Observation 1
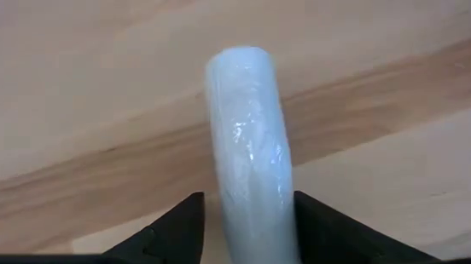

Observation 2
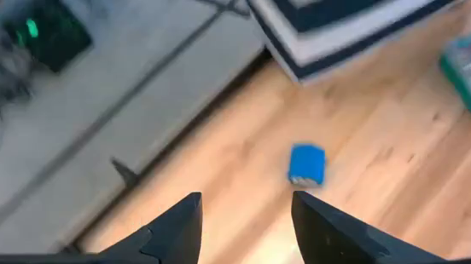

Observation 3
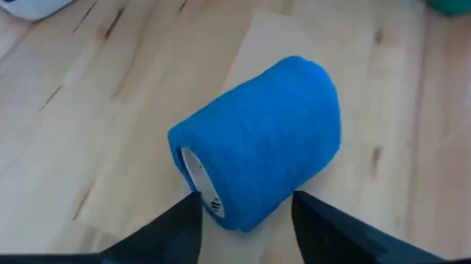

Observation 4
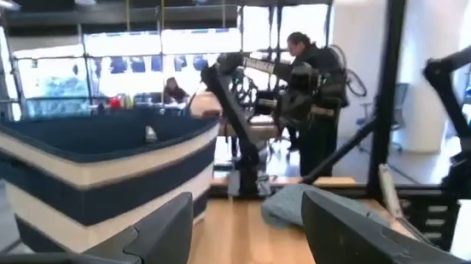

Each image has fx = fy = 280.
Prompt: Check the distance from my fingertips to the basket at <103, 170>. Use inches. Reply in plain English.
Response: Straight-line range from the fingertips to the basket at <103, 170>: 12.3 inches.

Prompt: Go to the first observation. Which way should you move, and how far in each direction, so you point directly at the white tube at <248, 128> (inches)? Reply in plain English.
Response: In the wrist camera view, aligning the jaws with the white tube at <248, 128> takes a move of 0.1 inches to the left and 1.3 inches up.

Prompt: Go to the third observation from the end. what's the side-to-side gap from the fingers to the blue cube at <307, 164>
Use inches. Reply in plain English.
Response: Lining my fingers up with the blue cube at <307, 164> takes a sideways move of 4.2 inches to the right.

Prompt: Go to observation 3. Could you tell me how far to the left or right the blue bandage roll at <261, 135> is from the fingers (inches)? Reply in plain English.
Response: The sideways correction needed to align the end effector with the blue bandage roll at <261, 135> is 0.1 inches to the right.

